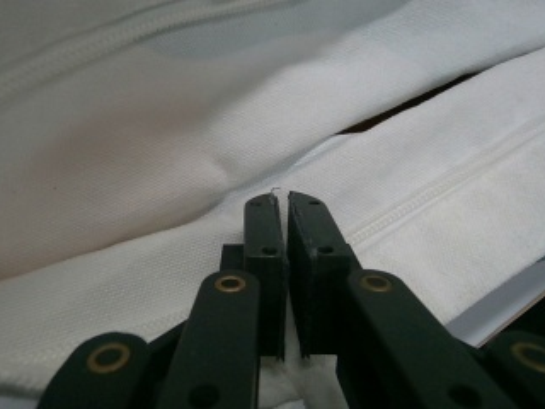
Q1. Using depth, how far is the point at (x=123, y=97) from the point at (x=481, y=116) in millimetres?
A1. Around 161 millimeters.

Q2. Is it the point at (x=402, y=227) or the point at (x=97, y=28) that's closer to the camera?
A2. The point at (x=97, y=28).

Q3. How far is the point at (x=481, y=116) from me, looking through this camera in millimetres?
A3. Around 183 millimeters.

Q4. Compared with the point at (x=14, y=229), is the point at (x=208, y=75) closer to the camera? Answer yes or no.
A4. No.

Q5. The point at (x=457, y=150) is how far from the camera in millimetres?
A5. Around 171 millimeters.

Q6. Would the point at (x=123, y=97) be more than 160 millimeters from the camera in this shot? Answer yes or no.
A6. No.

